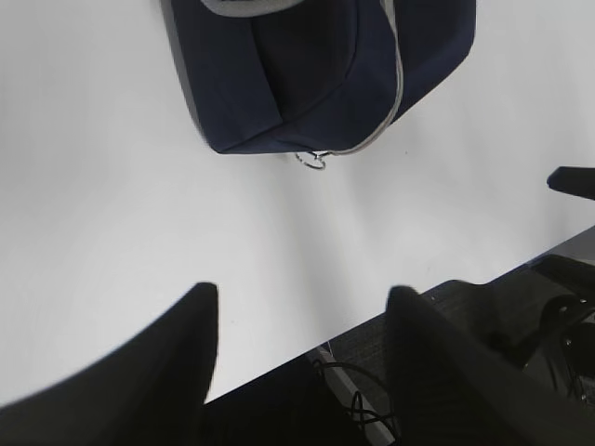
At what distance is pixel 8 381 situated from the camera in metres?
0.330

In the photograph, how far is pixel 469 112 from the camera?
0.542 m

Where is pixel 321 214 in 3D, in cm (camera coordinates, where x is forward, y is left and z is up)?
(44.9, -2.3, -0.7)

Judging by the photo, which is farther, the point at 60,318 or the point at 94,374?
the point at 60,318

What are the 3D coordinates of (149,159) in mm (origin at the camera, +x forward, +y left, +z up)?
(382, 123, 40)

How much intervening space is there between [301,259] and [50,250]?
0.211 meters

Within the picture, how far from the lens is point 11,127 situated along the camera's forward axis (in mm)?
342

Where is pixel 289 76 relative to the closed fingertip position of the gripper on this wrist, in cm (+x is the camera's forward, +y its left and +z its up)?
(16.6, 0.7, 11.4)

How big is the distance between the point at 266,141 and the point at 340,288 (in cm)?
18.3

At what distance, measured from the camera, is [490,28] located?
565mm

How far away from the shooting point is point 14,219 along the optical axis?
1.111 feet

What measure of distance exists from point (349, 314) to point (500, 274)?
0.215 meters

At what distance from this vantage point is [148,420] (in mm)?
67

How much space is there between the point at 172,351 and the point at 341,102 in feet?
0.685

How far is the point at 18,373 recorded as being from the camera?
333 millimetres

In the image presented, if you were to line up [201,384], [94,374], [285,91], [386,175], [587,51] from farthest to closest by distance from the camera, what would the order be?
[587,51] → [386,175] → [285,91] → [201,384] → [94,374]

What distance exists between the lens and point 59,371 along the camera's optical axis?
345 millimetres

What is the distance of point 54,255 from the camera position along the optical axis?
0.348 meters

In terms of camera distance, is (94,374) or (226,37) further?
(226,37)

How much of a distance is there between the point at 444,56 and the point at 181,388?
26.0 centimetres

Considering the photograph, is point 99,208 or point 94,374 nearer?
point 94,374

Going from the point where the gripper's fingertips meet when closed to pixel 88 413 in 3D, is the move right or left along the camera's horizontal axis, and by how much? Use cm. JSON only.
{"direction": "left", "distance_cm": 3.0}

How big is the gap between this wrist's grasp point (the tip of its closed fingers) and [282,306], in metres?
0.311

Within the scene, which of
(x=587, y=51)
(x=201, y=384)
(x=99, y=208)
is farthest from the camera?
(x=587, y=51)

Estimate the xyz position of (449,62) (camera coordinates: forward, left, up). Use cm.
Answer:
(29.0, -9.6, 9.1)

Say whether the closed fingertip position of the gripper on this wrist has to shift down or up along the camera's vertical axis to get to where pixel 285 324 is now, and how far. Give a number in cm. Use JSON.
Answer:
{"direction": "down", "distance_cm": 7.7}

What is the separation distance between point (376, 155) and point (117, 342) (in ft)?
0.986
